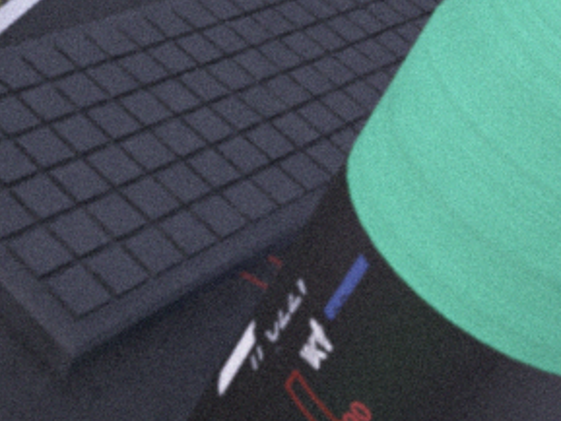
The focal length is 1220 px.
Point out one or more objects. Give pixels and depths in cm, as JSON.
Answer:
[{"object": "keyboard", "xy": [158, 138], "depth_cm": 46.9}]

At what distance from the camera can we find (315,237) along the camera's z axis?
26.3 cm

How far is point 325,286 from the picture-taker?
0.255 metres

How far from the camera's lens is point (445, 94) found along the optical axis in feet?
0.742

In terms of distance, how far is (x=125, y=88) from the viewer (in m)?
0.482
